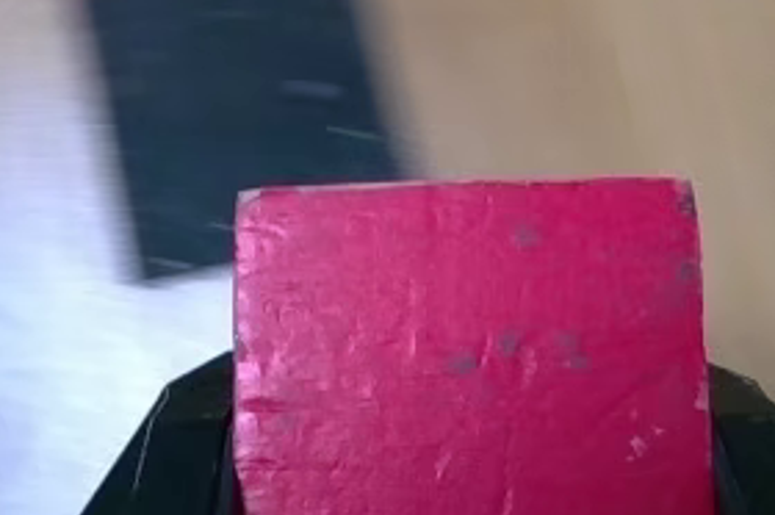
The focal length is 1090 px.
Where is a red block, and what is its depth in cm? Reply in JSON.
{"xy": [466, 408], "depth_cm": 9.2}
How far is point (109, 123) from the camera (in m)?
0.18
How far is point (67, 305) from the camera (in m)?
0.17
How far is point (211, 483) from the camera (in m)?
0.09
